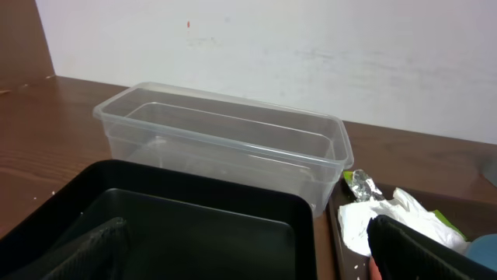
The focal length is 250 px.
The gripper must shift which way to line up with the black tray at (218, 229), left or right? Answer: Left
How far back from the lens is the black tray at (218, 229)? Answer: 11.6 inches
From the camera's perspective on the wrist, up or down to point at the black tray at (218, 229)? Answer: Down
